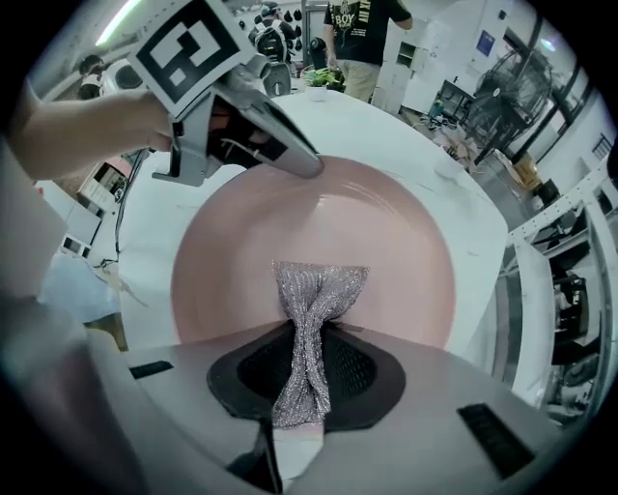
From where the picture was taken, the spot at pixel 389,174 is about 19.2 centimetres away.
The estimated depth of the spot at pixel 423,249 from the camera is 13.2 centimetres.
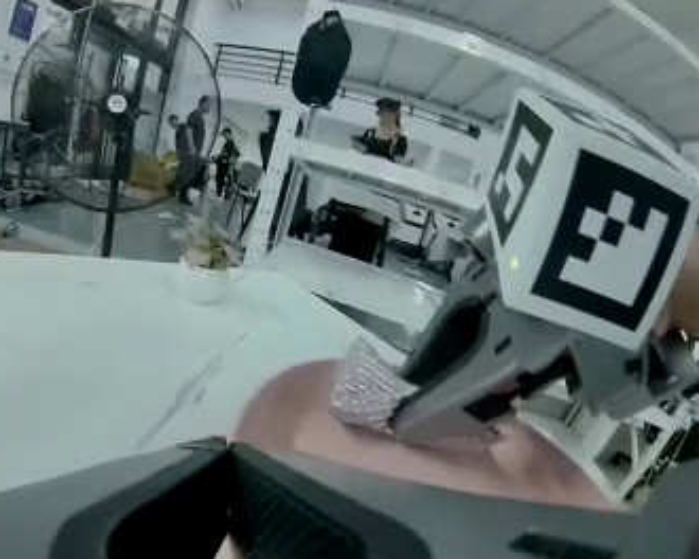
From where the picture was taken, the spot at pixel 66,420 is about 11.4 centimetres away.
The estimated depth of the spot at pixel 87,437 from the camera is 11.4 centimetres.
